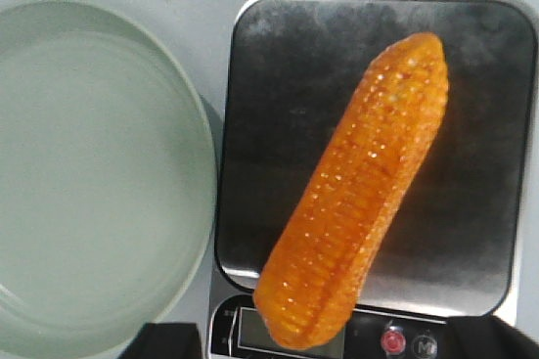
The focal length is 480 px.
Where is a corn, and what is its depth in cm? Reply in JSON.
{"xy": [311, 281], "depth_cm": 18.6}
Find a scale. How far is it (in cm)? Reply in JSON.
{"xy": [446, 261], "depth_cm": 21.6}
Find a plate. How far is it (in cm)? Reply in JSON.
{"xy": [108, 156], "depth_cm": 27.6}
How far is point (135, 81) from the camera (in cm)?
26.8
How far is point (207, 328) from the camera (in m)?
0.25
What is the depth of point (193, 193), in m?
0.26
